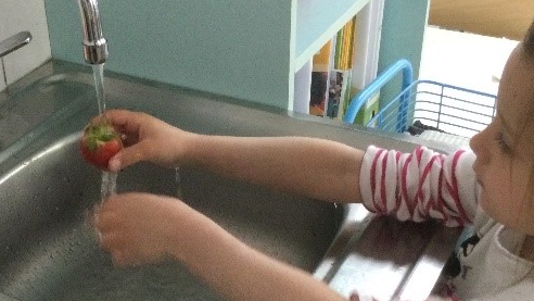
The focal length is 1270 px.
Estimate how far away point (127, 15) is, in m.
1.432
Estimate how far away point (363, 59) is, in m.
1.830
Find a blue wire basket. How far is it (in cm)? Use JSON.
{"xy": [421, 105], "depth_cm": 219.5}
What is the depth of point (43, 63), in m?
1.513
